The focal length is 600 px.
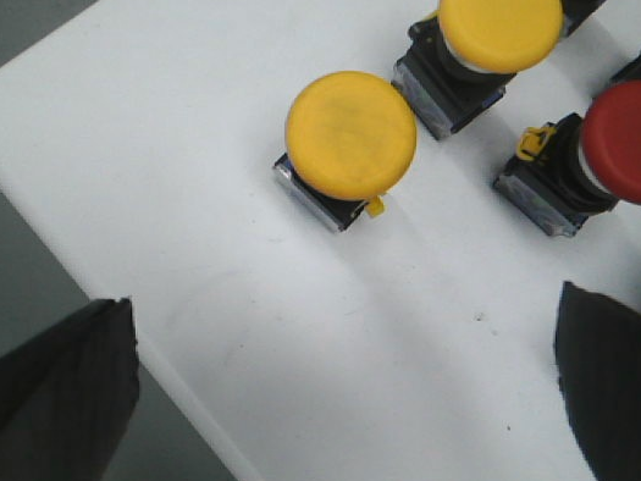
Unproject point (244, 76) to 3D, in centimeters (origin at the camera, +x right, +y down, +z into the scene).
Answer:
(-3.1, -6.7, 24.4)

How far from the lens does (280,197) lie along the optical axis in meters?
0.239

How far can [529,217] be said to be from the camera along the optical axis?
24.4 cm

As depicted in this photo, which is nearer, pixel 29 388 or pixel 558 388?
pixel 29 388

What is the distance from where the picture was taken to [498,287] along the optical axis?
241 millimetres

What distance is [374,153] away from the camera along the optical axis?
0.547 feet

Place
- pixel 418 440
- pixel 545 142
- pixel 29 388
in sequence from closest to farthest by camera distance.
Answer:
1. pixel 29 388
2. pixel 545 142
3. pixel 418 440

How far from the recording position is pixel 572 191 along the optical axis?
0.203 metres

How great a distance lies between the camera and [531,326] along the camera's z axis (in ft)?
0.788

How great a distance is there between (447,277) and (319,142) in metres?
0.100

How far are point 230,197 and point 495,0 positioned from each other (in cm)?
12.2

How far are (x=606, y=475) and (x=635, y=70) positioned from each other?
18.7cm

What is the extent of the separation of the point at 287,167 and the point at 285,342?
67 mm

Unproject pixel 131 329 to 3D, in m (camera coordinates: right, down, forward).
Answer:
(-0.031, 0.014, 0.100)

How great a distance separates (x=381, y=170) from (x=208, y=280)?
0.097 metres

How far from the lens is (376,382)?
0.767 feet

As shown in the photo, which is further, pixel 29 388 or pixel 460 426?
pixel 460 426

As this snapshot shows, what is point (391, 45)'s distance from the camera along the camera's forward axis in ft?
0.818

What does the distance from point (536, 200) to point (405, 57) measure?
74 mm

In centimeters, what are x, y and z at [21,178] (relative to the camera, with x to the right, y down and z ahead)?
(-11.3, -2.4, 23.3)

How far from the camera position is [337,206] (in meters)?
0.206

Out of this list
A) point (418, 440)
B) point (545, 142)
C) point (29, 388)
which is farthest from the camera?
point (418, 440)

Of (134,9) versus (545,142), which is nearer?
(545,142)
